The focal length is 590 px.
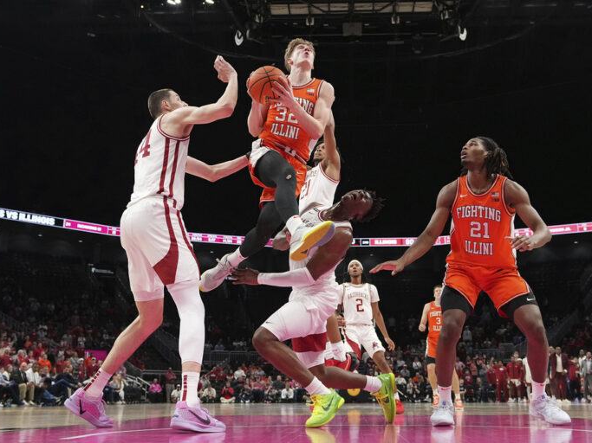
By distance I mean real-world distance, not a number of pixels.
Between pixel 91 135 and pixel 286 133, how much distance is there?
24842 mm

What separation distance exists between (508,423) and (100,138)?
2606cm

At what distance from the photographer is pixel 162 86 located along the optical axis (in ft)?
82.1

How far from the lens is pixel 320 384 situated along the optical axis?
475 centimetres

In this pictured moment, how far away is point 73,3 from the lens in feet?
63.1

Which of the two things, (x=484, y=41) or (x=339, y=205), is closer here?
(x=339, y=205)

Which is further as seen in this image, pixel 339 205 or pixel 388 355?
pixel 388 355

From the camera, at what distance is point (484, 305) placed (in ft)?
103

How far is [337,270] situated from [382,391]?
2642cm

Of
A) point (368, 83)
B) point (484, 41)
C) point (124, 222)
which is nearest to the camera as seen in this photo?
point (124, 222)

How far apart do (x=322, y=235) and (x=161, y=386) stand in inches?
746

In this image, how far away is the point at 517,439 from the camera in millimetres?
3664

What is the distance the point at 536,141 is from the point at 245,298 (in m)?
17.3

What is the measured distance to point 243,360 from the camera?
25875 mm

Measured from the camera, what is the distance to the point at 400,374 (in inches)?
868

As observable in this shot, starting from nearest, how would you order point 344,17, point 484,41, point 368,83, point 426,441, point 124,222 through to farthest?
point 426,441, point 124,222, point 344,17, point 484,41, point 368,83

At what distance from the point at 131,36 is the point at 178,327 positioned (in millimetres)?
14039

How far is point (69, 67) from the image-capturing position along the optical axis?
24206 mm

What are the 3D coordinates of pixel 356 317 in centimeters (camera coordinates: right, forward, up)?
(106, 1030, -168)

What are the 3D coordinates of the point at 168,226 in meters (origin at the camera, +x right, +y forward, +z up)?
(-0.93, 4.32, -0.03)

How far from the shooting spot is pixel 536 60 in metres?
22.8

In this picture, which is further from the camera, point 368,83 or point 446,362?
point 368,83

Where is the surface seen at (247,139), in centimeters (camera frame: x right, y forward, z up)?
(-244, 2972, 413)
